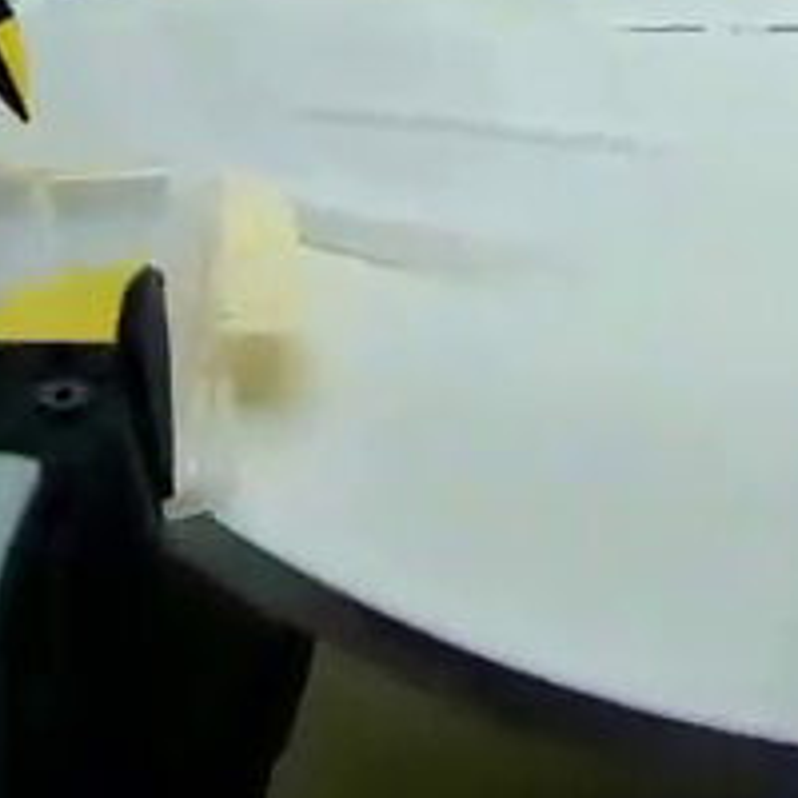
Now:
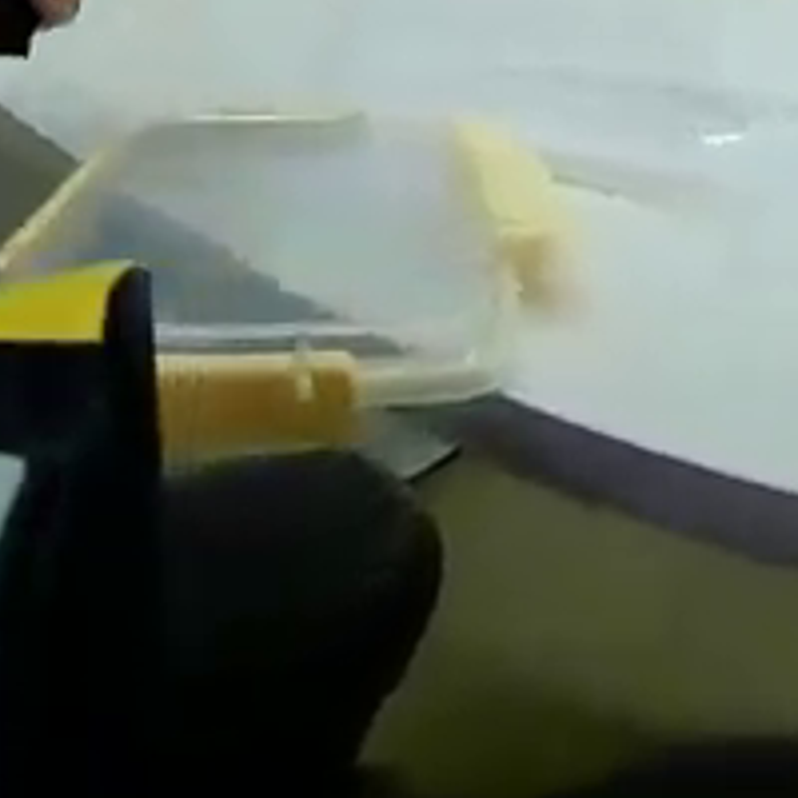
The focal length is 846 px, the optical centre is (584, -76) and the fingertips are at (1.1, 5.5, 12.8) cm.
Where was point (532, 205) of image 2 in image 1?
[265, 290]
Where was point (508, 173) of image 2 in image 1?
[247, 251]
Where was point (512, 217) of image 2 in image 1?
[233, 309]
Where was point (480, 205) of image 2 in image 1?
[207, 292]
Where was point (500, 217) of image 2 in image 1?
[222, 308]
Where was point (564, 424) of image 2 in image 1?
[265, 555]
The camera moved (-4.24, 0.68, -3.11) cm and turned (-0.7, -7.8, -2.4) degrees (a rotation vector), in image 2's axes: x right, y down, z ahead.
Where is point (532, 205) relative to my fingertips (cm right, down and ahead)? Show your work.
Same point in image 1: (265, 290)
Lens distortion: too large to triangulate
Depth by eye ≈ 23.1 cm
Right of the camera ≈ -1.5 cm
Down from the camera ≈ 8.0 cm
Offset = (right, down, depth) - fingertips = (-1.5, 8.0, 23.1) - (1.1, 5.5, 12.8) = (-2.6, 2.5, 10.3) cm
Would closing now pinch that exact spot? no
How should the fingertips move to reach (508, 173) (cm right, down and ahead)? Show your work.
Same point in image 1: (247, 251)
Lens distortion: too large to triangulate
Depth by eye ≈ 25.9 cm
Right of the camera ≈ -2.4 cm
Down from the camera ≈ 7.9 cm
Offset = (right, down, depth) - fingertips = (-2.4, 7.9, 25.9) - (1.1, 5.5, 12.8) = (-3.5, 2.4, 13.1) cm
Would closing now pinch that exact spot? no
